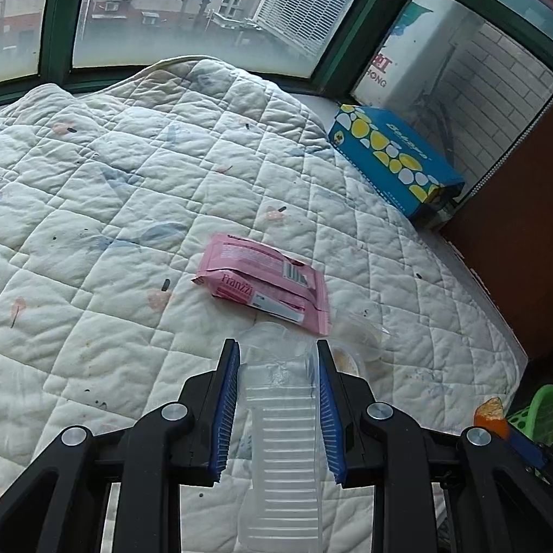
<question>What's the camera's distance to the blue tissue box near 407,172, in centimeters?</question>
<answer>Maybe 47.2 centimeters.</answer>
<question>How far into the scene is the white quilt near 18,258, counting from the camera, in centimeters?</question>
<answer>23.6 centimeters.</answer>
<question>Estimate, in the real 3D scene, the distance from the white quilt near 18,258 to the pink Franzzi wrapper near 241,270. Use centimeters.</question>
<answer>Roughly 20.9 centimeters.</answer>
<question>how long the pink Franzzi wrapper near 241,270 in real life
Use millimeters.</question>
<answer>Around 132 millimeters long.</answer>
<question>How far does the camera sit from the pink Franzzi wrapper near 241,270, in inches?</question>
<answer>Close to 11.6 inches.</answer>
